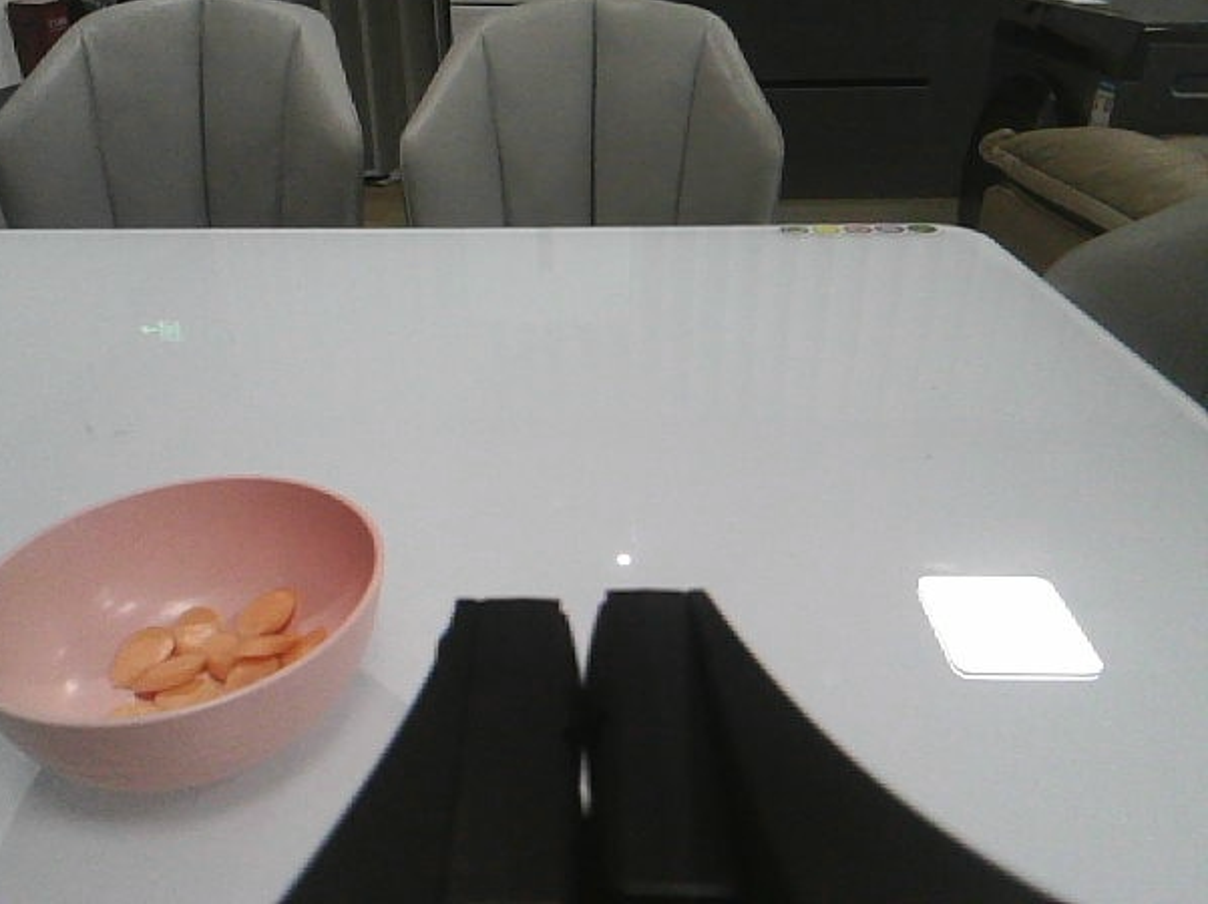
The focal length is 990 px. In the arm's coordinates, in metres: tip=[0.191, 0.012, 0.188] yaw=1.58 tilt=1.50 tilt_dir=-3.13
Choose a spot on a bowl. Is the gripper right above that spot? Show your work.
Bowl: at (39, 631)
Going straight down, the gripper lands at: (592, 785)
Error right in the picture ~ -0.182 m
Error up in the picture ~ 0.174 m
Picture right, in the arm's axes = (cos(yaw), sin(yaw)) = (cos(1.58), sin(1.58)) = (-0.009, 1.000)
Picture up, in the arm's axes = (-sin(yaw), cos(yaw)) = (-1.000, -0.009)
Move = error right * picture right + error up * picture up = -0.182 * (-0.009, 1.000) + 0.174 * (-1.000, -0.009) = (-0.172, -0.184) m
New position = tip + move = (0.191, 0.012) + (-0.172, -0.184) = (0.019, -0.172) m
Length of the move = sqrt((-0.172)**2 + (-0.184)**2) = 0.252 m
Lined up (within 0.02 m)? 0.252 >= 0.02, so no
